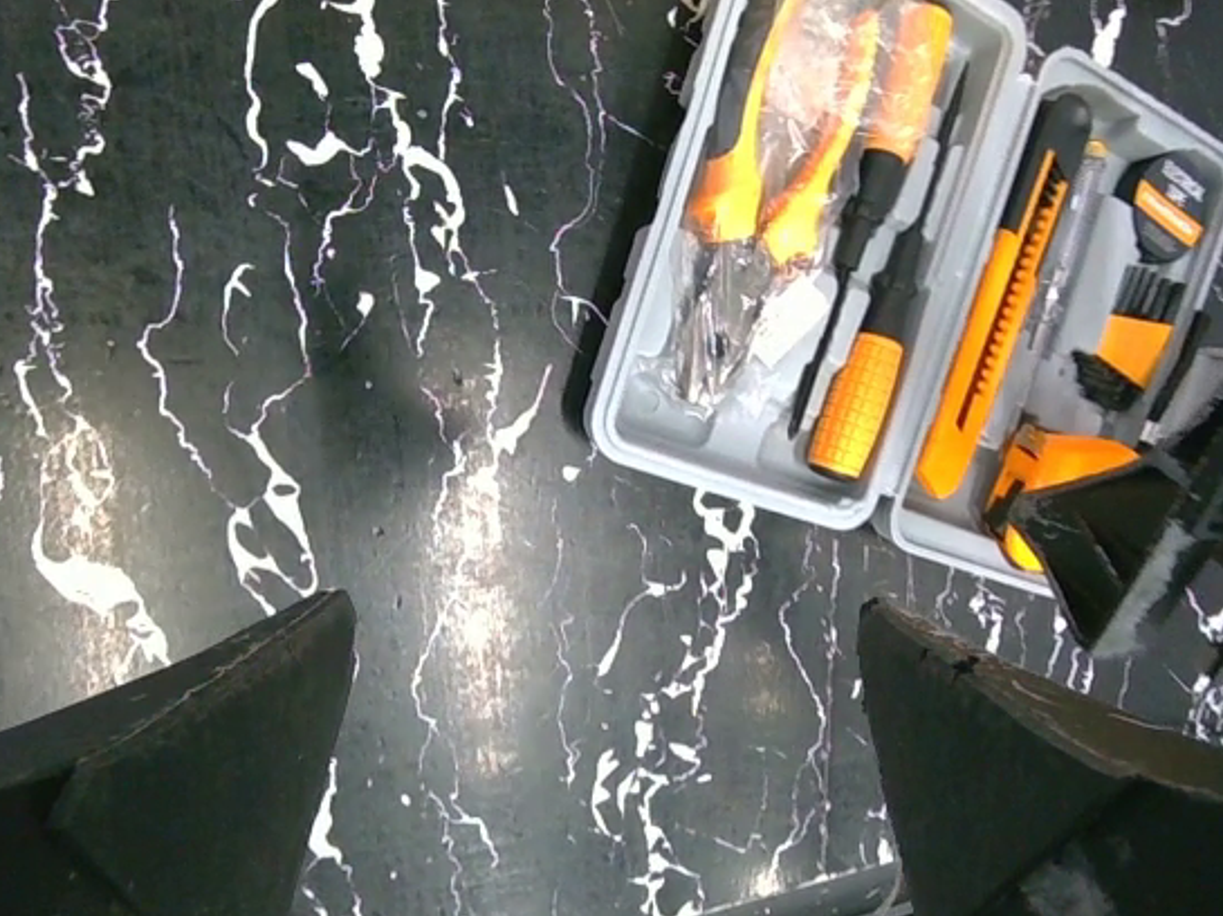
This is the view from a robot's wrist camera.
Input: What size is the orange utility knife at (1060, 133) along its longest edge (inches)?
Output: 6.4 inches
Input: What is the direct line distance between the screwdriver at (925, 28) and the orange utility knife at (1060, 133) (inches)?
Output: 2.9 inches
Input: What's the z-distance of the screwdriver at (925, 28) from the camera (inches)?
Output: 11.9 inches
